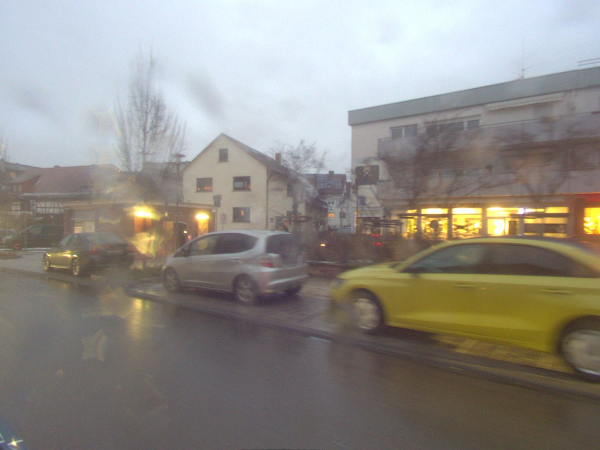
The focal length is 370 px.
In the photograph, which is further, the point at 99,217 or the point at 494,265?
the point at 99,217

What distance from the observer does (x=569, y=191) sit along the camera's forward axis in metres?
20.4

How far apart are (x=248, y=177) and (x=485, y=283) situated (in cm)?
2907

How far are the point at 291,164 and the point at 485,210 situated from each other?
16.2 metres

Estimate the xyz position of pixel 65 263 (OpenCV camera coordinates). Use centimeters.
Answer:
(-801, 127, 1241)

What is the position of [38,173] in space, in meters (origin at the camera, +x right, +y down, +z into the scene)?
(-40.48, -7.69, 55.82)

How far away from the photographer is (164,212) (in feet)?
64.9

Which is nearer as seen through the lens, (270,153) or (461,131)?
(461,131)

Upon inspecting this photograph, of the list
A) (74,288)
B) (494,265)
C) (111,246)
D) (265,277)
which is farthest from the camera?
(111,246)

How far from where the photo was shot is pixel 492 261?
4506 mm

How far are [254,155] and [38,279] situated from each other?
81.2 ft

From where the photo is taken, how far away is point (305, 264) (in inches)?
314

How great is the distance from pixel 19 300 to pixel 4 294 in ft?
4.26

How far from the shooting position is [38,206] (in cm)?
5034

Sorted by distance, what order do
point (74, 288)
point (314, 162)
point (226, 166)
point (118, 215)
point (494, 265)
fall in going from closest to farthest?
point (494, 265) → point (74, 288) → point (314, 162) → point (118, 215) → point (226, 166)

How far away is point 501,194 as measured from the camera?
22.0m

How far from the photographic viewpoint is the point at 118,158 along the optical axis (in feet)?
37.3

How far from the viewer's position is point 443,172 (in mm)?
10123

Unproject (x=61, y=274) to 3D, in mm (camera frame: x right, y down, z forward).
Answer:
(-8483, 1706, 12900)

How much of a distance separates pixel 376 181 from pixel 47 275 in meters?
21.3

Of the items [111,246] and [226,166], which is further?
[226,166]

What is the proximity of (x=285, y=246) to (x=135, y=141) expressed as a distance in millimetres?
6406

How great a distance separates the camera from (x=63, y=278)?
11.9 m
